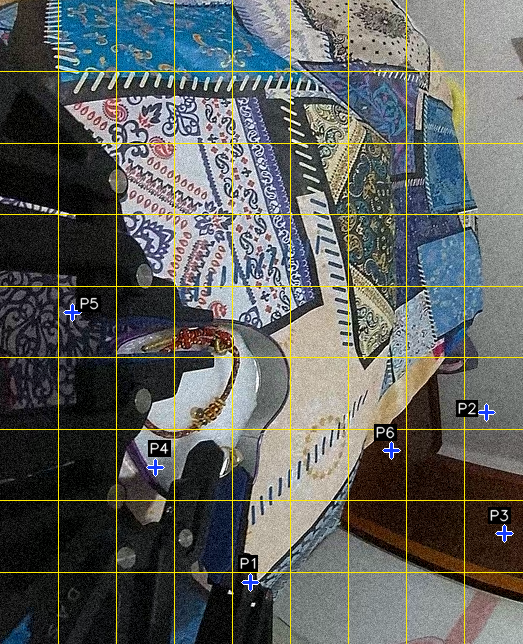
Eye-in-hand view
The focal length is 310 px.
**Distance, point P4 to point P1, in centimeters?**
~7.1cm

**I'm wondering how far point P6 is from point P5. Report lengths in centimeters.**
~179.1cm

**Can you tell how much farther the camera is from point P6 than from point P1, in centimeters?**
~143.5cm

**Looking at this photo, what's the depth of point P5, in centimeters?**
~13.1cm

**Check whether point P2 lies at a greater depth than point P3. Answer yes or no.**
yes

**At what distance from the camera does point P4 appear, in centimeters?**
~12.9cm

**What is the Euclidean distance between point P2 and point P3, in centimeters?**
~75.1cm

